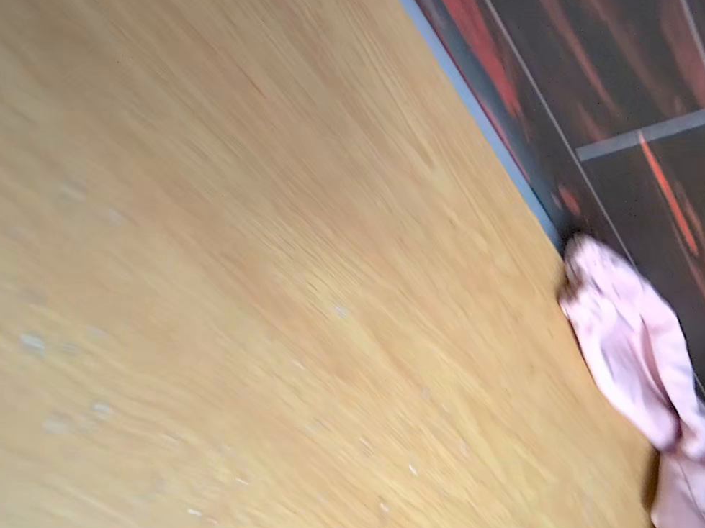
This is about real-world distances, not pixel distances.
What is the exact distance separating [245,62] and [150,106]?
62mm

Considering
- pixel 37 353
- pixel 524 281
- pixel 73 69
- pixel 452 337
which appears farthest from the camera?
pixel 524 281

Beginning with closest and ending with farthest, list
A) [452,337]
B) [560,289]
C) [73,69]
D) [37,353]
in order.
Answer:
[37,353] → [73,69] → [452,337] → [560,289]

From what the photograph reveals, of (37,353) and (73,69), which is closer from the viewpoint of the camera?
(37,353)

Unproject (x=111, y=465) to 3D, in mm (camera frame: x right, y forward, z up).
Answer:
(-107, 219, -85)

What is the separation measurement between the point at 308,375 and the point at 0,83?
0.620ft

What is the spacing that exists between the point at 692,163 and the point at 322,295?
0.973ft

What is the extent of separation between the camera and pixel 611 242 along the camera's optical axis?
45.5cm

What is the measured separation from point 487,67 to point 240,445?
13.02 inches

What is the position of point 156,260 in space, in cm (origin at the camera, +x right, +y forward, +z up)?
(-9.3, 24.3, 0.1)

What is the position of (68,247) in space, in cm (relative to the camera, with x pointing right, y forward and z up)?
(-12.3, 22.2, 0.6)

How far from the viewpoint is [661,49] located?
0.320 metres

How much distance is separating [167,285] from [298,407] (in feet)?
0.310

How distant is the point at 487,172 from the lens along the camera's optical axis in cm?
40.2

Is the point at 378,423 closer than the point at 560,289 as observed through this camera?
Yes

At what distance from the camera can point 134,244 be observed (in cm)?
23.8

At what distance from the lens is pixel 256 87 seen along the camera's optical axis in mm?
287

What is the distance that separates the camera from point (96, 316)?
22.4 centimetres

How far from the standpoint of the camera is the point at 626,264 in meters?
0.454

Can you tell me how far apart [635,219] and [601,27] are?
166 mm

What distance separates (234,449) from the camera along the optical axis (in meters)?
0.251

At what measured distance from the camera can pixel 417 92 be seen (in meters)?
0.364
